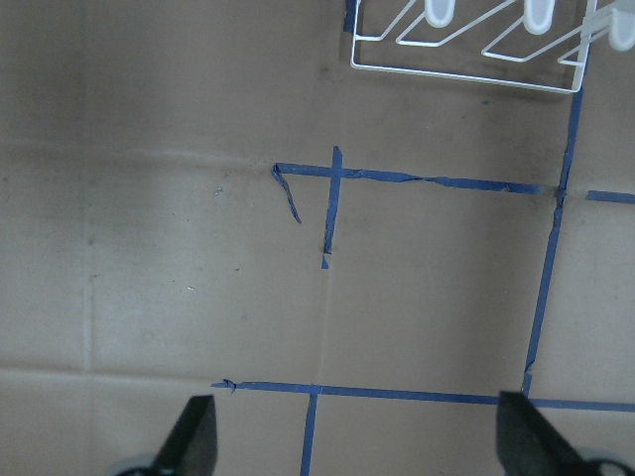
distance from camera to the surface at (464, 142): 46.7cm
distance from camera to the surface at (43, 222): 46.7cm
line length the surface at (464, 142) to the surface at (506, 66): 8.2cm
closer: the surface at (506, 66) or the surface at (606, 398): the surface at (506, 66)
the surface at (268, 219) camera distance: 47.4cm
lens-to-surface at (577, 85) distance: 45.8cm
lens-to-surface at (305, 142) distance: 46.2cm
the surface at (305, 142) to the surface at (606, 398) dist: 44.7cm
